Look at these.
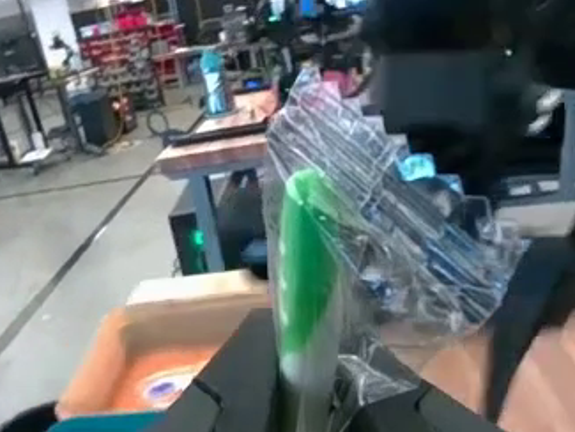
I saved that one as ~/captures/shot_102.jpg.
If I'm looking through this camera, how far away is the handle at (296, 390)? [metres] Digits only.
0.08
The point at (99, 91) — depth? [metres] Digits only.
5.60
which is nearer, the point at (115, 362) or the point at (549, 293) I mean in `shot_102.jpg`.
point at (549, 293)
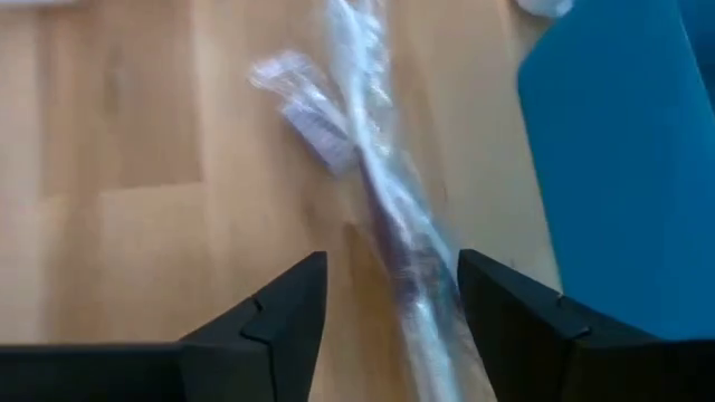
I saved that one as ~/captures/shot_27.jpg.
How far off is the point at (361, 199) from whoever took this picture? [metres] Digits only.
0.13
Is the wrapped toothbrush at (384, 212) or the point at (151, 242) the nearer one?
point at (151, 242)
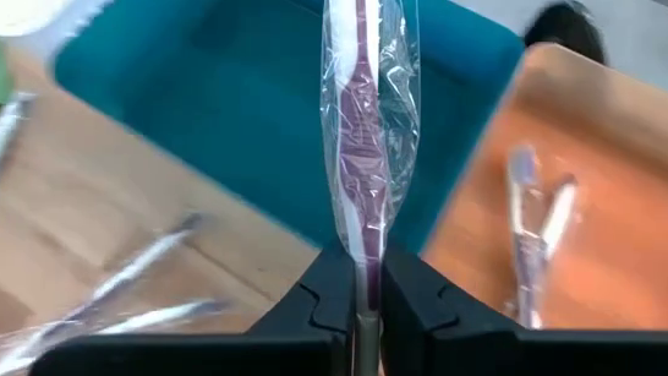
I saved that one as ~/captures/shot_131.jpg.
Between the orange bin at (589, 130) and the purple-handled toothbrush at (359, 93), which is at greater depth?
orange bin
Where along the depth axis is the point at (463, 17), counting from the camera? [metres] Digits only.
0.26
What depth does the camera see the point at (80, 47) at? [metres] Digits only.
0.25
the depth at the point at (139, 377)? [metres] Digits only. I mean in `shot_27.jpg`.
0.04
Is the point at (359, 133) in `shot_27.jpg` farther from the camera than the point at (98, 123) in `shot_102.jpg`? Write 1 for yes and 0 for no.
0
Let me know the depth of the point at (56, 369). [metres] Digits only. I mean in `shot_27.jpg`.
0.03
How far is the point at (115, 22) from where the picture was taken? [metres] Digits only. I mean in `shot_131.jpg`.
0.26
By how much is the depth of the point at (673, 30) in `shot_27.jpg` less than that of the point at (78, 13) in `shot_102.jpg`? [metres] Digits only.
5.28
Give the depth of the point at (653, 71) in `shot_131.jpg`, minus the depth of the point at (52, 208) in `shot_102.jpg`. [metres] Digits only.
-4.23
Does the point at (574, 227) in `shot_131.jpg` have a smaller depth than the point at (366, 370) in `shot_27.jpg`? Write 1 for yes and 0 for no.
0
